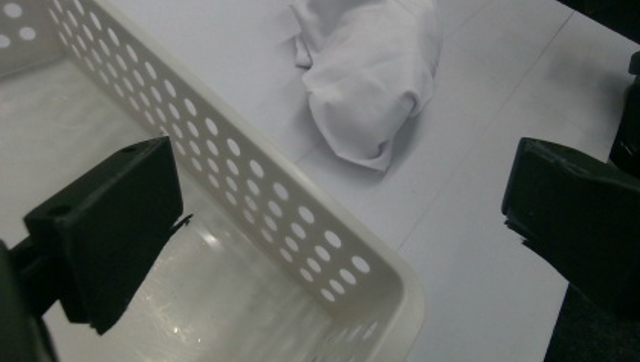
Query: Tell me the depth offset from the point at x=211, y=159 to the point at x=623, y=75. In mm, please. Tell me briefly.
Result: 234 mm more distance.
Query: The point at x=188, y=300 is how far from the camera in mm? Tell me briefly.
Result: Looks like 176 mm.
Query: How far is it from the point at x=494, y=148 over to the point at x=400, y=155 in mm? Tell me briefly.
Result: Close to 95 mm.
